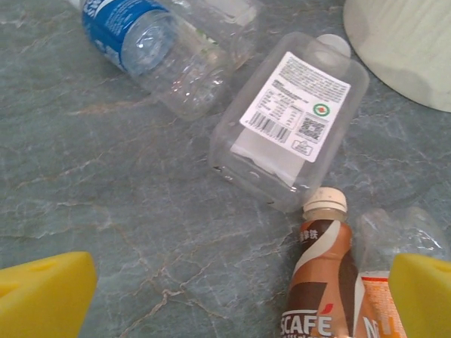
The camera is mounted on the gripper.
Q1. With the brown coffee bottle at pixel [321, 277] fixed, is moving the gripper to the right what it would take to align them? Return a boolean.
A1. True

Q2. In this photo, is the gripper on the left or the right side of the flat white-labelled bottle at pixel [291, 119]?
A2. Left

